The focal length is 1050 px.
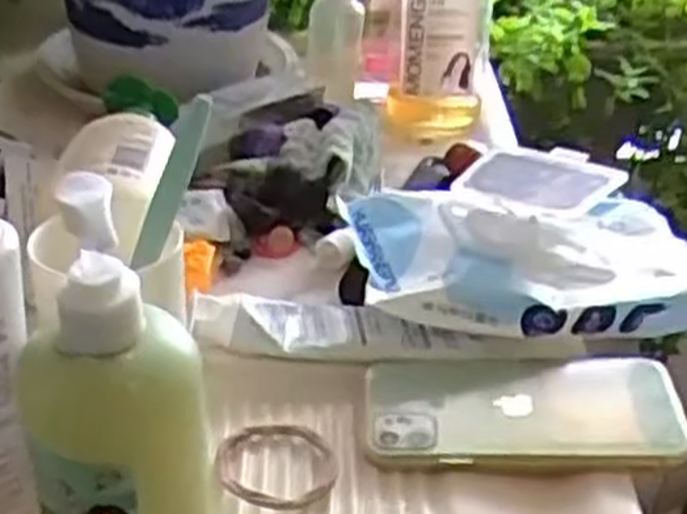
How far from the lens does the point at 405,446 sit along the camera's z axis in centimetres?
50.9

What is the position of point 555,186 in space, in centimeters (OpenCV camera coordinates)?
(12.0, -4.0, 62.8)

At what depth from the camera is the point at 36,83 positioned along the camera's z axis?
80.3 centimetres

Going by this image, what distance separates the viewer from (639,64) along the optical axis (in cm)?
115.7

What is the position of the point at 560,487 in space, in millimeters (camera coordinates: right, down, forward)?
(100, 107, 499)

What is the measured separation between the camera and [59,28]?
2.981ft

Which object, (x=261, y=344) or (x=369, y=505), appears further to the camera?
(x=261, y=344)

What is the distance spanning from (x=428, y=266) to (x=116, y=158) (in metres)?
0.19

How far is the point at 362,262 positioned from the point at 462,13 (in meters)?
0.27

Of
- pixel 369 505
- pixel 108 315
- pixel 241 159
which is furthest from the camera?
pixel 241 159

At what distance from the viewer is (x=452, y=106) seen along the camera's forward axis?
842 millimetres

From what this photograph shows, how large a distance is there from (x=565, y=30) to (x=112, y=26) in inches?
17.89

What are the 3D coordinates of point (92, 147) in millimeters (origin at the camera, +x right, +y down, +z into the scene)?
(-145, -64, 598)

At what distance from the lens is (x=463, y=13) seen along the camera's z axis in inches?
30.91

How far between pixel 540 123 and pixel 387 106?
28.9cm

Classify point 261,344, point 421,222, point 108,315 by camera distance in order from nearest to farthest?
point 108,315, point 261,344, point 421,222

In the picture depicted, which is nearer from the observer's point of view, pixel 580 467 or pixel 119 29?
pixel 580 467

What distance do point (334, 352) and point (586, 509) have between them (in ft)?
0.50

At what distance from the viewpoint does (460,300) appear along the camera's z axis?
22.38 inches

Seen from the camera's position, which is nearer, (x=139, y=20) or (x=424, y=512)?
(x=424, y=512)

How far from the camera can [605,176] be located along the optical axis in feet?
2.04

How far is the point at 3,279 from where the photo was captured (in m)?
0.37

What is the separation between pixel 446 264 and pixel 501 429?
106mm
